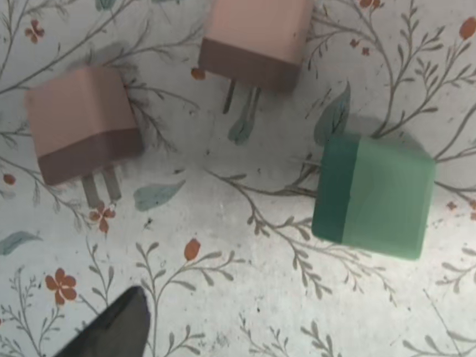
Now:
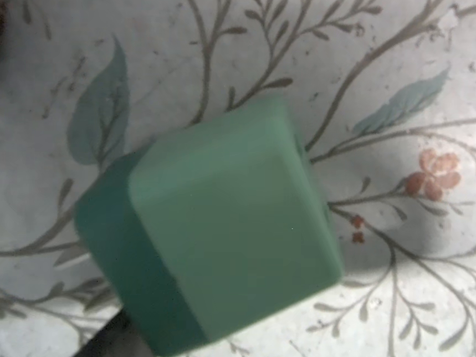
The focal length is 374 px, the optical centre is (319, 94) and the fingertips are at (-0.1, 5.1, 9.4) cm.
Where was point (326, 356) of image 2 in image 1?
[449, 309]
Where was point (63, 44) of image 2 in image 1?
[322, 81]
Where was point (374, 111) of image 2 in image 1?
out of view
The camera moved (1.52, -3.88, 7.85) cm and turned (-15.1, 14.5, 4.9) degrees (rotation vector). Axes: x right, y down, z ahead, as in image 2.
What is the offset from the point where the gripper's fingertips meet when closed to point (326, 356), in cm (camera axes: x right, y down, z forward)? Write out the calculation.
Same point in image 1: (449, 309)
Lens distortion: small
Corrected for the turn = (449, 309) rotated by (15.1, -14.5, -4.9) degrees = (353, 179)
Shift in y = 179 - 356 = -177 px
Pixels from centre = 179 - 94 = 85 px
Depth = (focal length * move down - pixels from centre * move ahead) / shift = (374 * (-3.88) - 85 * 7.85) / (-177) = (-1451.12 - 667.25) / (-177) = -2118.37 / (-177) = 12.0 cm
Right of the camera: about 0.2 cm
Down from the camera: about 7.9 cm
Offset = (right, down, depth) - fingertips = (0.2, 7.9, 12.0) - (-0.1, 5.1, 9.4) = (0.3, 2.8, 2.6) cm
Between the fingers? no
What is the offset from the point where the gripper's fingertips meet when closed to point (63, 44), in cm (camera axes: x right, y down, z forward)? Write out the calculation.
Same point in image 1: (322, 81)
Lens distortion: small
Corrected for the turn = (322, 81) rotated by (15.1, -14.5, -4.9) degrees = (217, -19)
Shift in x = 217 - 63 = 154 px
Pixels from centre = 217 - 319 = -102 px
Depth = (focal length * move right - pixels from centre * move ahead) / shift = (374 * 1.52 - (-102) * 7.85) / 154 = (568.48 - (-800.7)) / 154 = 1369.18 / 154 = 8.9 cm
Right of the camera = (x - centre x) * depth / focal length = (63 - 319) * 8.9 / 374 = -6.1 cm
Down from the camera = (y - centre y) * depth / focal length = (44 - 94) * 8.9 / 374 = -1.2 cm
Offset = (right, down, depth) - fingertips = (-6.1, -1.2, 8.9) - (-0.1, 5.1, 9.4) = (-6.0, -6.3, -0.5) cm
Between the fingers? no
